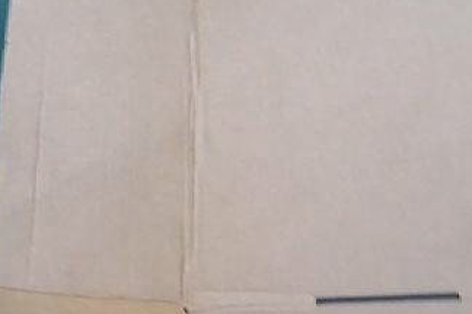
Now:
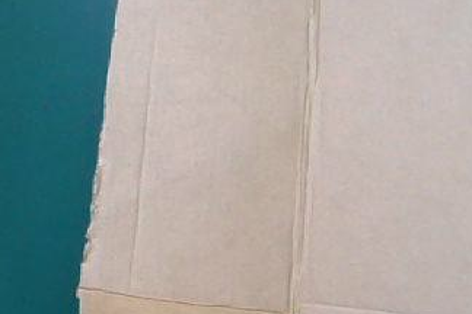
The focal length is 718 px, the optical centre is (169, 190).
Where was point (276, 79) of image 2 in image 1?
[160, 87]
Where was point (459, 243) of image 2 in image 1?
[331, 225]
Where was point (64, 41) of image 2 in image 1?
out of view
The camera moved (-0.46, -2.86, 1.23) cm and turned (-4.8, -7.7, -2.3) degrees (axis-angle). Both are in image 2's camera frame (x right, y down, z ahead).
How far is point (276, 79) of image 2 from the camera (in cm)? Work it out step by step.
Same point in image 1: (160, 87)
Lens distortion: small
With the camera's turn undone = (160, 87) rotated by (4.8, 7.7, 2.3) degrees = (263, 25)
Shift in y = 25 − 79 = -54 px
Pixels from centre = 25 − 190 = -165 px
Depth = (focal length × move down − pixels from centre × move ahead) / shift = (718 × (-2.86) − (-165) × 1.23) / (-54) = (-2053.48 − (-202.95)) / (-54) = -1850.53 / (-54) = 34.3 cm
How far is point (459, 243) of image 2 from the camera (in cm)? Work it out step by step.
Same point in image 1: (331, 225)
Lens distortion: small
With the camera's turn undone = (331, 225) rotated by (4.8, 7.7, 2.3) degrees = (436, 174)
Shift in y = 174 − 243 = -69 px
Pixels from centre = 174 − 190 = -16 px
Depth = (focal length × move down − pixels from centre × move ahead) / shift = (718 × (-2.86) − (-16) × 1.23) / (-69) = (-2053.48 − (-19.68)) / (-69) = -2033.8 / (-69) = 29.5 cm
